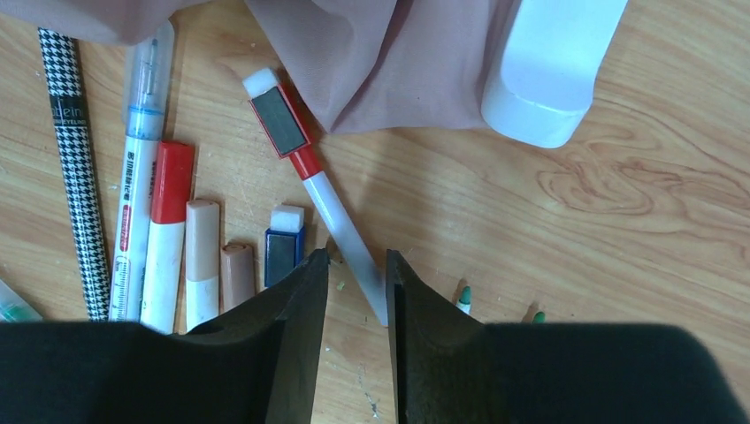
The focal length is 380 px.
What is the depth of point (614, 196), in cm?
14.4
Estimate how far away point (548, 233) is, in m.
0.149
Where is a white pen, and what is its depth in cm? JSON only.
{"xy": [152, 52], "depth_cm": 13.3}
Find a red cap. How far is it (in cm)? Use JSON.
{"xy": [172, 178], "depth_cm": 14.2}
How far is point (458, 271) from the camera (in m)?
0.154
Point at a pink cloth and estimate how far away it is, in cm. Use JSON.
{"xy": [384, 61], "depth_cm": 12.6}
